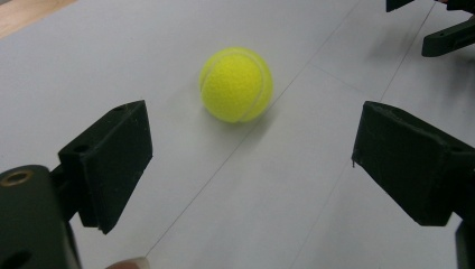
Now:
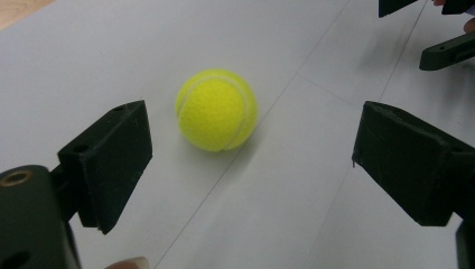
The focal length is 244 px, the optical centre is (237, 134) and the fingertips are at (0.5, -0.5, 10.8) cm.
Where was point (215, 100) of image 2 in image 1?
[236, 71]
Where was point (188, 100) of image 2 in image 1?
[213, 71]
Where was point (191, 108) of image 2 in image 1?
[214, 77]
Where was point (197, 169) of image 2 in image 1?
[215, 140]
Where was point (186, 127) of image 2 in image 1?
[209, 96]
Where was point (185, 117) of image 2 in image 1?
[209, 86]
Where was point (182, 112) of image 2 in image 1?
[206, 82]
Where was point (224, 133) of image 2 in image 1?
[243, 101]
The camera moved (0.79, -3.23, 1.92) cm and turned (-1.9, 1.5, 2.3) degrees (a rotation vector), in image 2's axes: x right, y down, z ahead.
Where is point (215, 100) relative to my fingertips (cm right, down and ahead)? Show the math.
Match in image 1: (236, 71)
Lens distortion: small
Without the rotation = (236, 71) rotated by (1.9, -1.5, -2.3) degrees = (227, 62)
Parallax in y = 62 − 100 = -38 px
Pixels from centre = 62 − 134 = -72 px
Depth = (focal length × move down − pixels from centre × move ahead) / parallax = (244 × (-3.23) − (-72) × 1.92) / (-38) = (-788.12 − (-138.24)) / (-38) = -649.88 / (-38) = 17.1 cm
Right of the camera = (x − centre x) × depth / focal length = (215 − 237) × 17.1 / 244 = -1.5 cm
Down from the camera = (y − centre y) × depth / focal length = (100 − 134) × 17.1 / 244 = -2.4 cm
From the fingertips = (right, down, depth) − fingertips = (-1.5, -2.4, 17.1) − (0.5, -0.5, 10.8) = (-2.0, -1.9, 6.3) cm
Would the fingertips close on that exact spot? no
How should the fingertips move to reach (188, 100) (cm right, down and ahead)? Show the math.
Match in image 1: (213, 71)
Lens distortion: small
Without the rotation = (213, 71) rotated by (1.9, -1.5, -2.3) degrees = (204, 63)
Parallax in y = 63 − 100 = -37 px
Pixels from centre = 63 − 134 = -71 px
Depth = (focal length × move down − pixels from centre × move ahead) / parallax = (244 × (-3.23) − (-71) × 1.92) / (-37) = (-788.12 − (-136.32)) / (-37) = -651.8 / (-37) = 17.6 cm
Right of the camera = (x − centre x) × depth / focal length = (188 − 237) × 17.6 / 244 = -3.5 cm
Down from the camera = (y − centre y) × depth / focal length = (100 − 134) × 17.6 / 244 = -2.5 cm
From the fingertips = (right, down, depth) − fingertips = (-3.5, -2.5, 17.6) − (0.5, -0.5, 10.8) = (-4.0, -2.0, 6.8) cm
Would the fingertips close on that exact spot? no
